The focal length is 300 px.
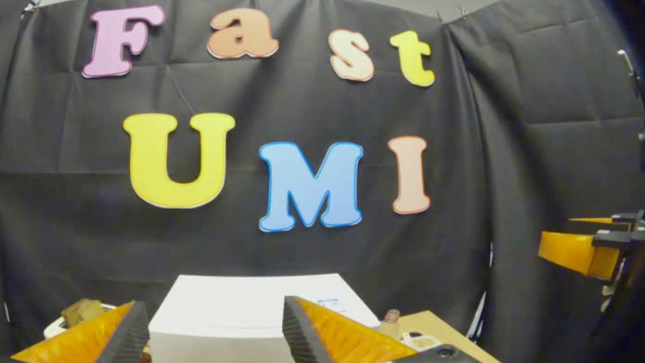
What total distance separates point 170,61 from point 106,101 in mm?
276

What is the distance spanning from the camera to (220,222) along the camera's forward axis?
86.1cm

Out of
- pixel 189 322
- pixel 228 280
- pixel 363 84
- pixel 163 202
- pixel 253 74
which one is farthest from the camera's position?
pixel 363 84

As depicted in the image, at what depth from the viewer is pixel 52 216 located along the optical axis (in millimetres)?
605

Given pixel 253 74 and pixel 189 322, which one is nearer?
pixel 189 322

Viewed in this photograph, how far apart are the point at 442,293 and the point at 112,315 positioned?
4.191 ft

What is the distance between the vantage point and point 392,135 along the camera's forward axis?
43.87 inches

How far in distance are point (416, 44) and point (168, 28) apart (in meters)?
1.100

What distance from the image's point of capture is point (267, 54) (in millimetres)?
972

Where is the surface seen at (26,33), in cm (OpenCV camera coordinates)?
(-104.7, -67.3, 55.7)

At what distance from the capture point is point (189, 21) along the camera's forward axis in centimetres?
87.8

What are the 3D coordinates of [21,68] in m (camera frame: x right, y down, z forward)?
(-1.004, -0.475, 0.558)

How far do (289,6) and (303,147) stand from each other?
0.683m

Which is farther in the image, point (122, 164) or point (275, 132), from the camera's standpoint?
point (275, 132)

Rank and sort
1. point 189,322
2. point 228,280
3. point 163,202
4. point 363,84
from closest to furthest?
point 189,322 → point 228,280 → point 163,202 → point 363,84

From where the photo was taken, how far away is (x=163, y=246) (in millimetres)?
773

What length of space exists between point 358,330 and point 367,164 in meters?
0.970

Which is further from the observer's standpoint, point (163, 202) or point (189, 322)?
point (163, 202)

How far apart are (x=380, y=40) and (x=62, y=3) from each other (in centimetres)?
138.5

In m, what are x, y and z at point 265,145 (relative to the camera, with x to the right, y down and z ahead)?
(-0.179, -0.132, 0.931)

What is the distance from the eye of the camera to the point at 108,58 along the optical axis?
74.4 centimetres

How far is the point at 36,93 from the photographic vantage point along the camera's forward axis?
1.970 ft

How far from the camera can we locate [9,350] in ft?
1.333
